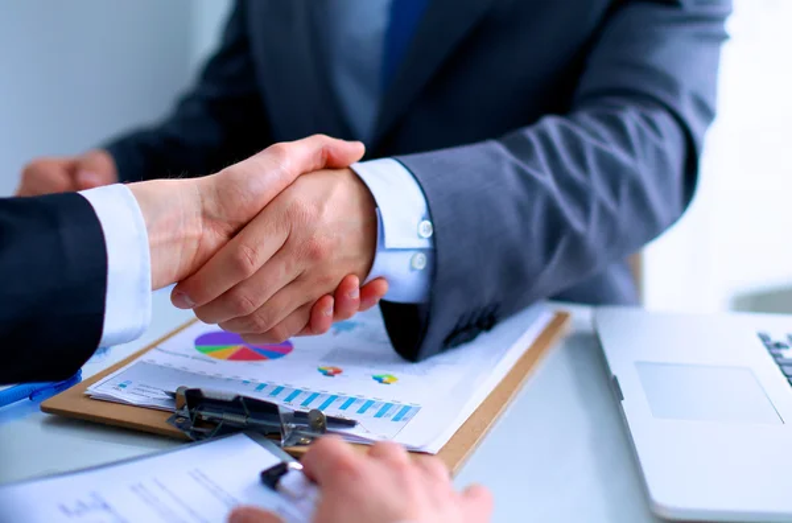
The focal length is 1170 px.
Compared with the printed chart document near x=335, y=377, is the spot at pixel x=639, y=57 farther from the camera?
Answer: yes
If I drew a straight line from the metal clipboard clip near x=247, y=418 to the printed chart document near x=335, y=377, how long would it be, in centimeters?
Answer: It comes to 9.8 centimeters.
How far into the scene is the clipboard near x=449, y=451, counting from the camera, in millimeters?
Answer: Estimated at 618 millimeters.
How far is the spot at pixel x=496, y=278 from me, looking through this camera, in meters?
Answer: Looks like 0.772 meters.
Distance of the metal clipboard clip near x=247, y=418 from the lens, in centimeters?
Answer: Close to 62.1 centimeters.
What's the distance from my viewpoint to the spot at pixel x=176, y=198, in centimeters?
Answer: The depth is 66.5 centimeters.
